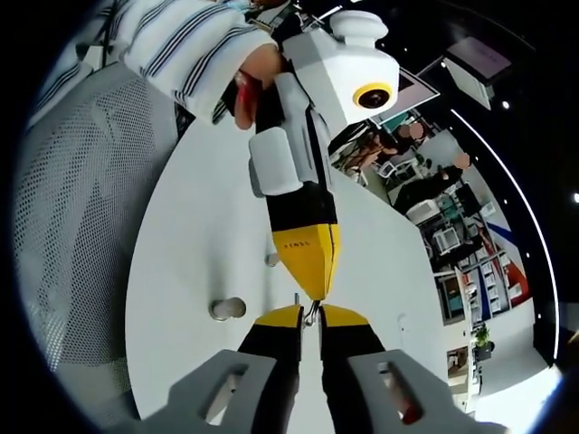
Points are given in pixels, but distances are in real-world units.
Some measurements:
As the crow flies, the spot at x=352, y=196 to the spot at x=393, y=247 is 22.7 centimetres.
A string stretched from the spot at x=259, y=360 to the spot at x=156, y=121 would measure 30.2 centimetres.
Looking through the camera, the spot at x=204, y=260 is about 20.8 centimetres away.
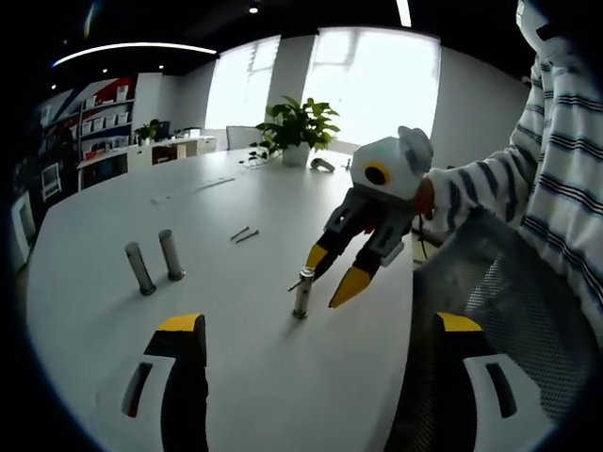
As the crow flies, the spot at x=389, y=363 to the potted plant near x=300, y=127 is 94.5 centimetres.
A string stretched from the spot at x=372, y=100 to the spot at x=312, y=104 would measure 176.9 centimetres.
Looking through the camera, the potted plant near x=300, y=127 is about 85.7 centimetres away.
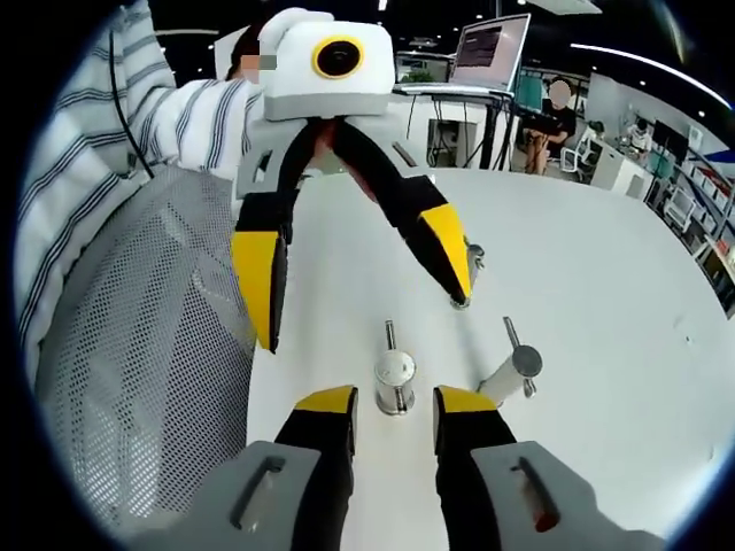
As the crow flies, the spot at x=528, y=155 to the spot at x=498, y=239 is 198.3 centimetres.
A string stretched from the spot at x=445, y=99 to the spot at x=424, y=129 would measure 140.7 centimetres.
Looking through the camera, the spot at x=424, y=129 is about 161.0 centimetres away.
